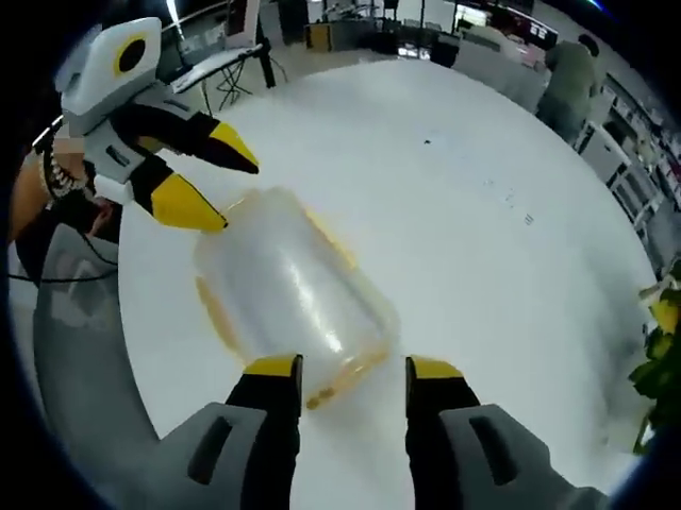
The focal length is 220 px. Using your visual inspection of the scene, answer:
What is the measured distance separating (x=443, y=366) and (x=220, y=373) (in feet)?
0.70

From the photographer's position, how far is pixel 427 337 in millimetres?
201

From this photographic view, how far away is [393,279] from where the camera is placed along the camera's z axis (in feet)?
0.75

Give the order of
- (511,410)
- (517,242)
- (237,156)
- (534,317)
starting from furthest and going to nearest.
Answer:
(517,242) > (534,317) > (511,410) > (237,156)

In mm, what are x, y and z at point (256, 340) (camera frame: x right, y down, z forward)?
(-93, 82, 202)

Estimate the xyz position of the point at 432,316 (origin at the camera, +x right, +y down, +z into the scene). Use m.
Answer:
(0.082, 0.057, 0.210)

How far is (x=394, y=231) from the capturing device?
0.25 m

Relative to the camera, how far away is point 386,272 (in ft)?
0.76

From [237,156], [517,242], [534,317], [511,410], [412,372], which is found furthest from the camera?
[517,242]

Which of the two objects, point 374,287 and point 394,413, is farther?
point 374,287

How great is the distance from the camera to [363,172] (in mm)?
297

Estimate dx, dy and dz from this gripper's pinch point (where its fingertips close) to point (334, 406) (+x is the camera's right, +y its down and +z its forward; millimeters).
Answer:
(-25, 80, 47)

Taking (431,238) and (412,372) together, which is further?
(431,238)

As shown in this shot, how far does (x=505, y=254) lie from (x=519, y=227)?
0.06m

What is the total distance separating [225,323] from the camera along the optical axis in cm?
21.0

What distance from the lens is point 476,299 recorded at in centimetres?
21.5

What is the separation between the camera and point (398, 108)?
1.282ft

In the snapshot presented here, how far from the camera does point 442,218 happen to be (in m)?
0.26

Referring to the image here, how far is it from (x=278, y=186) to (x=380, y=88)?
1.335ft

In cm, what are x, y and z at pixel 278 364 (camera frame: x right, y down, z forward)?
(-3.3, 5.0, 9.4)

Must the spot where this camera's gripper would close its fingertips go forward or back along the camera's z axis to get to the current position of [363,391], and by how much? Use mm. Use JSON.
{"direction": "forward", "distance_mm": 53}

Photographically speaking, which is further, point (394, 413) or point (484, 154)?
point (484, 154)

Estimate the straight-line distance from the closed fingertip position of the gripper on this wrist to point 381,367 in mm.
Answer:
80

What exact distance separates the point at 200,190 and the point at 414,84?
23.53 inches

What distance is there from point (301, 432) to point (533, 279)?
318 millimetres

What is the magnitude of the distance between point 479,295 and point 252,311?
0.796 ft

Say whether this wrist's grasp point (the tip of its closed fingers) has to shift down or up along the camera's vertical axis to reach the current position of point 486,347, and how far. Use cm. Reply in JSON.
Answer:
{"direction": "down", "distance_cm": 3.8}
